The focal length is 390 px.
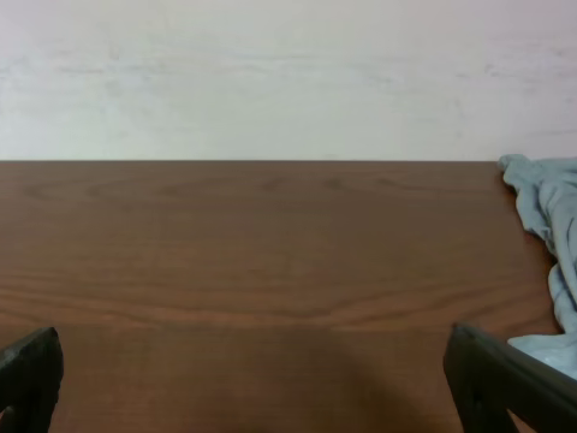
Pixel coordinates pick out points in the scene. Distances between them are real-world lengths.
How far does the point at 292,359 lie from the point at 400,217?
0.252 metres

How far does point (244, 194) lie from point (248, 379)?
28.1 centimetres

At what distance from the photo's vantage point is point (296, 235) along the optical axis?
0.440 meters

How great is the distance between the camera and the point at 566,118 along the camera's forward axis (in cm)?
61.2

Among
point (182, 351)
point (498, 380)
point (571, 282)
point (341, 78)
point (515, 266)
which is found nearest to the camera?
point (498, 380)

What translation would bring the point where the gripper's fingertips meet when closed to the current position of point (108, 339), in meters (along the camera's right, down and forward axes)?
(-0.135, 0.065, 0.205)

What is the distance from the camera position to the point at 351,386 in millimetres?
280

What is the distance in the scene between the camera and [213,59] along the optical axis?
0.533 metres

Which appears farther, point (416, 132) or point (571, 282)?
point (416, 132)

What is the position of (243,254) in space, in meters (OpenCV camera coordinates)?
(-0.048, 0.039, 0.404)

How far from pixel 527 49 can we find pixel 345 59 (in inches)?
9.65

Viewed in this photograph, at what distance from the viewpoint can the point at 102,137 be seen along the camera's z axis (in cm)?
57.8

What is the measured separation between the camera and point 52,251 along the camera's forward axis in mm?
392

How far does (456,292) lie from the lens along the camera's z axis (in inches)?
14.58

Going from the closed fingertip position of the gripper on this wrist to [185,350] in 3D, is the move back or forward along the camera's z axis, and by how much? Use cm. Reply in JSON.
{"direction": "forward", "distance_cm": 20.1}

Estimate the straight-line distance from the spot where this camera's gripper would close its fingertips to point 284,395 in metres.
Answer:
0.197

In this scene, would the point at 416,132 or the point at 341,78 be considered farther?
the point at 416,132

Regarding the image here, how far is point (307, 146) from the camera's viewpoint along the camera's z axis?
0.605m

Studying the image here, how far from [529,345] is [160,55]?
0.527 m

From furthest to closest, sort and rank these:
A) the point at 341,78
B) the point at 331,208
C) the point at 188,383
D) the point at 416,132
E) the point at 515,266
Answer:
1. the point at 416,132
2. the point at 341,78
3. the point at 331,208
4. the point at 515,266
5. the point at 188,383

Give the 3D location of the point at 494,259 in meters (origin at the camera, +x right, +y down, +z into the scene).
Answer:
(0.208, 0.043, 0.417)

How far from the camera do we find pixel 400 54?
54.8cm

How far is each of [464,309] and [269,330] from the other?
0.560 feet

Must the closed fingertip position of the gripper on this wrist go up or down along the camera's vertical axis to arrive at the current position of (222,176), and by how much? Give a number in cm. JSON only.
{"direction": "up", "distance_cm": 9.3}

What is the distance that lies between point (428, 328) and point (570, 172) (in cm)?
39.7

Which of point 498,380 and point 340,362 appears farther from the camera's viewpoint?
point 340,362

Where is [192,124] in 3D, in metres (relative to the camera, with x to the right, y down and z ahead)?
(-0.145, -0.139, 0.577)
